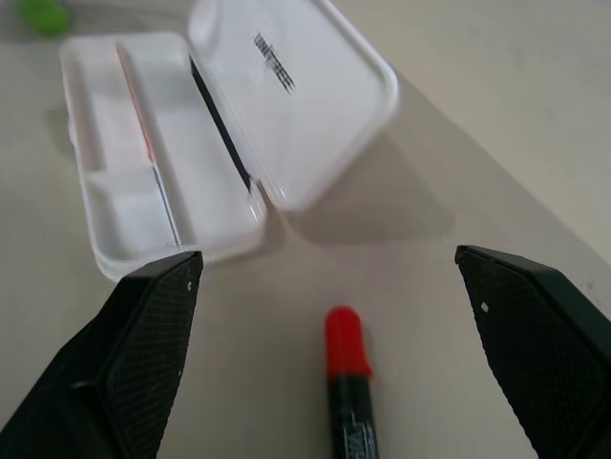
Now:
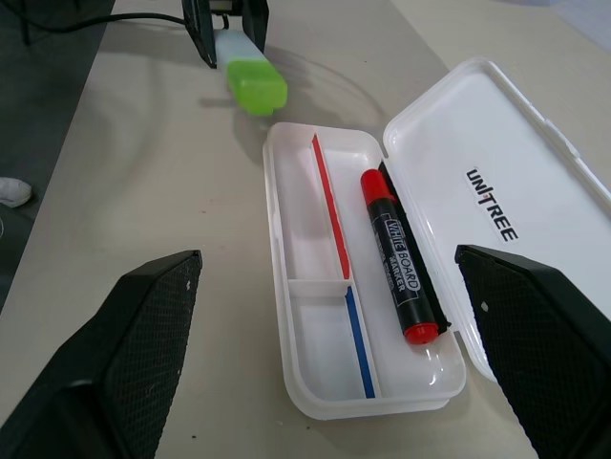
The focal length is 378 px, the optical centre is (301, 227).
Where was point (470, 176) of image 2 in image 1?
[256, 41]
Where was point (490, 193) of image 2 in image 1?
[271, 51]
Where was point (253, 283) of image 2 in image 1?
[64, 187]
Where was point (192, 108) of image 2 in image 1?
out of view
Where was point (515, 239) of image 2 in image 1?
[294, 89]
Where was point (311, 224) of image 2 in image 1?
[119, 123]
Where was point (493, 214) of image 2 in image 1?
[275, 69]
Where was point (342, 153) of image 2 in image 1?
[154, 59]
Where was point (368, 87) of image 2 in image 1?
out of view
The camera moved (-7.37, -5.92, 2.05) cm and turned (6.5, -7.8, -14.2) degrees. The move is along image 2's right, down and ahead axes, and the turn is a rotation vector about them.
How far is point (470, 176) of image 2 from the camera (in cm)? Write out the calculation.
In image 1: (256, 41)
Lens distortion: small
With the camera's turn undone = (256, 41) rotated by (-6.5, 7.8, 14.2) degrees = (348, 92)
Disparity in x = 348 - 470 = -122 px
Pixels from centre = 348 - 301 = 47 px
Depth = (focal length * move right - pixels from centre * move ahead) / disparity = (378 * (-7.37) - 47 * 2.05) / (-122) = (-2785.86 - 96.35) / (-122) = -2882.21 / (-122) = 23.6 cm
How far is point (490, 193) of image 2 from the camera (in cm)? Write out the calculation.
In image 1: (271, 51)
Lens distortion: small
With the camera's turn undone = (271, 51) rotated by (-6.5, 7.8, 14.2) degrees = (360, 104)
Disparity in x = 360 - 490 = -130 px
Pixels from centre = 360 - 301 = 59 px
Depth = (focal length * move right - pixels from centre * move ahead) / disparity = (378 * (-7.37) - 59 * 2.05) / (-130) = (-2785.86 - 120.95) / (-130) = -2906.81 / (-130) = 22.4 cm
